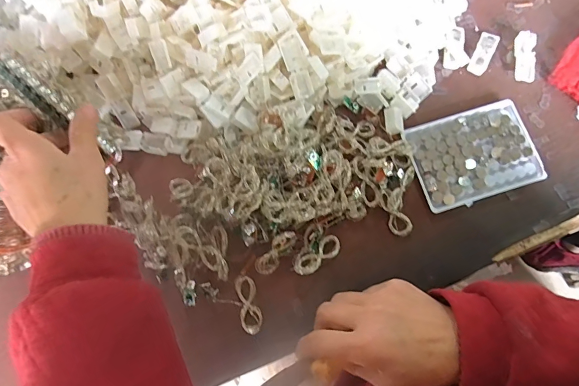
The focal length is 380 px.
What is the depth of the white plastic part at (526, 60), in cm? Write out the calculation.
Opposite edges: (526, 30), (524, 82)
Real size ≈ 5.9 cm
Size in the image = √((526 - 524)² + (82 - 30)²) = 52 px
Depth = focal length · real size / size in the image = 380 · 5.9 / 52 = 43.1 cm
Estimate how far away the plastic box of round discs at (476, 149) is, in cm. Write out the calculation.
Opposite edges: (416, 174), (530, 136)
Real size ≈ 12.7 cm
Size in the image = √((530 - 416)² + (174 - 136)²) = 120 px
Depth = focal length · real size / size in the image = 380 · 12.7 / 120 = 40.2 cm
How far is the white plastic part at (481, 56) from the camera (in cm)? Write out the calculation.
Opposite edges: (492, 34), (474, 75)
Real size ≈ 5.1 cm
Size in the image = √((492 - 474)² + (75 - 34)²) = 45 px
Depth = focal length · real size / size in the image = 380 · 5.1 / 45 = 43.1 cm
